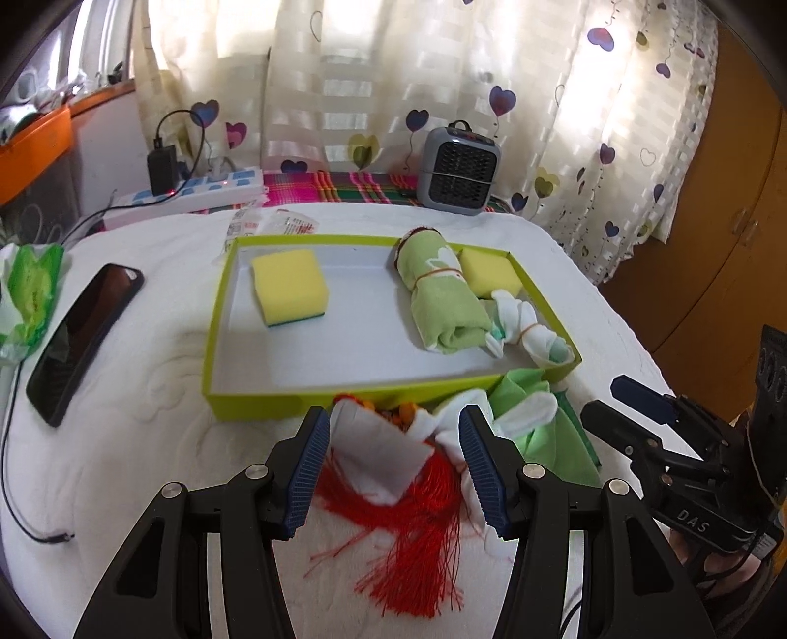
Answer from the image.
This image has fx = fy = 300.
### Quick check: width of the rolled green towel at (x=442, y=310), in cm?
4.9 cm

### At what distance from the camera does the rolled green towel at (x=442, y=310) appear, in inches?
8.3 in

